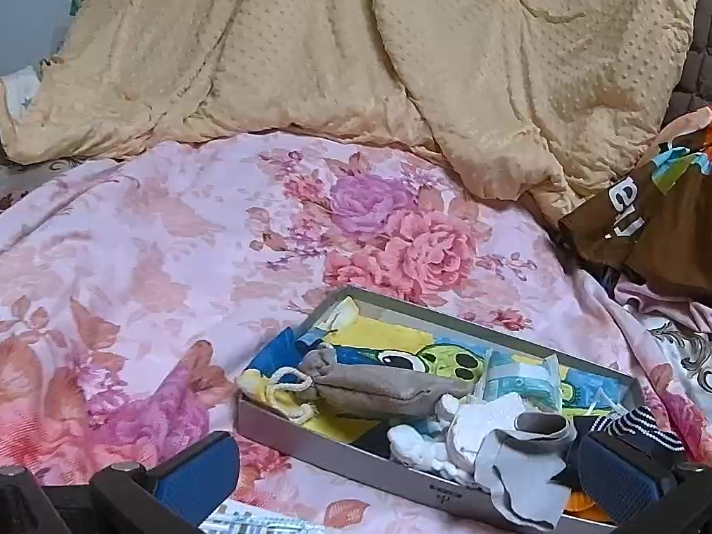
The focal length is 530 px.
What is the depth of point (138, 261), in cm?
45.0
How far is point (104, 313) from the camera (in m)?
0.376
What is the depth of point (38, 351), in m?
0.265
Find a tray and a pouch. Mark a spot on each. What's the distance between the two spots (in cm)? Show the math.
Tray: at (332, 454), depth ≈ 37.9 cm
Pouch: at (382, 387), depth ≈ 37.9 cm
Offset in the image plane ≈ 6.3 cm
Depth offset = 37.9 - 37.9 = 0.0 cm
Total distance = √(offset in the image plane² + depth offset²) = √(6.3² + 0.0²) = 6.3 cm
